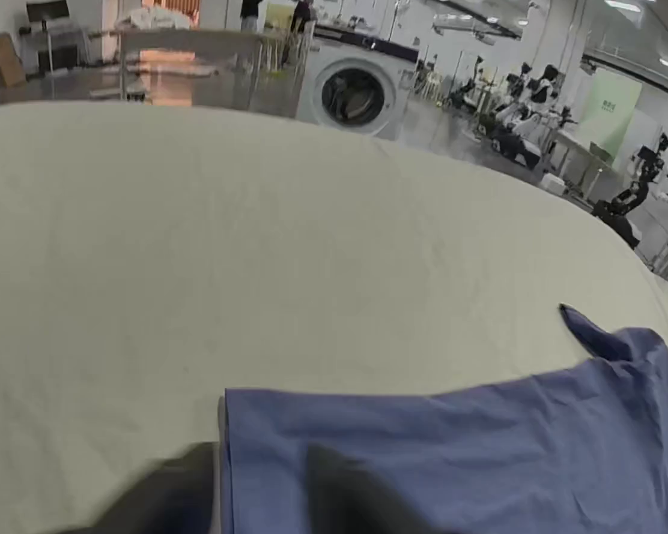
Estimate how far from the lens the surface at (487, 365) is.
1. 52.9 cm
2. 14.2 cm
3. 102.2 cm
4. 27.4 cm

4.

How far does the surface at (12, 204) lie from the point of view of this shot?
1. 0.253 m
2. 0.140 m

1.

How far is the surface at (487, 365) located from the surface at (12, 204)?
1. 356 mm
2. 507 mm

2.

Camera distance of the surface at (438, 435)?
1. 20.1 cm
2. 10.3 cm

1.

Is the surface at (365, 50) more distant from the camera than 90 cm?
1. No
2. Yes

2.

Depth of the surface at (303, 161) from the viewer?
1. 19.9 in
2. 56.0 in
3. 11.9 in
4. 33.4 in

1.

